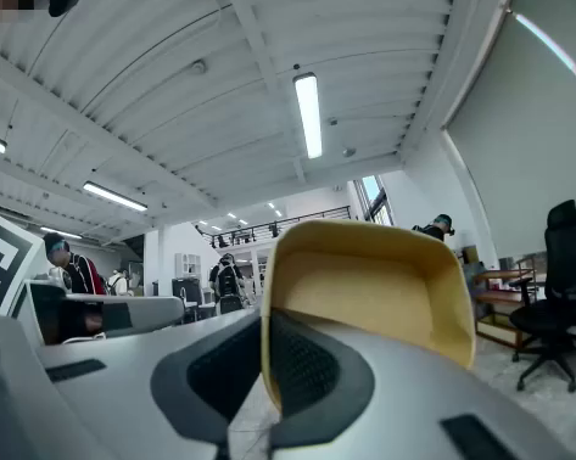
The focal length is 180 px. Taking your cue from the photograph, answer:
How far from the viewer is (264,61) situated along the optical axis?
45.31 inches

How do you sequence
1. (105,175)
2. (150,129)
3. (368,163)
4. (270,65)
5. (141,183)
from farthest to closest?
1. (368,163)
2. (141,183)
3. (105,175)
4. (150,129)
5. (270,65)

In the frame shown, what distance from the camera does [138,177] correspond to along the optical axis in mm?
2203

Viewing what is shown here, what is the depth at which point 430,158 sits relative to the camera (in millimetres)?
2180

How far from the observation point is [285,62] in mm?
1239

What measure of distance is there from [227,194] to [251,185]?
0.522 m

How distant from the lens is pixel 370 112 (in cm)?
198.2

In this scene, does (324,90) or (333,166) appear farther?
(333,166)

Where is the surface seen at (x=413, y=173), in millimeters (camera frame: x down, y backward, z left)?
(-898, -2703, -2087)

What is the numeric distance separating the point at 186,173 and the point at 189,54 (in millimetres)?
1770

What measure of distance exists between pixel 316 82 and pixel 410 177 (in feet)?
8.112

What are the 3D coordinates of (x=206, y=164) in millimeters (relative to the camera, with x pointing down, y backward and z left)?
(-930, -2372, 1155)

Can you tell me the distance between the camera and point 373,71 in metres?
1.408

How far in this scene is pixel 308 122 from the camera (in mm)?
1642

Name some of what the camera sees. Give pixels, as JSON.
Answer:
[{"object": "container", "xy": [368, 286]}]

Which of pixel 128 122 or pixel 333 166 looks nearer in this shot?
pixel 128 122

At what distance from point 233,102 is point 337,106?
1.166m

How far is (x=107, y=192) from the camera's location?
1.867 metres
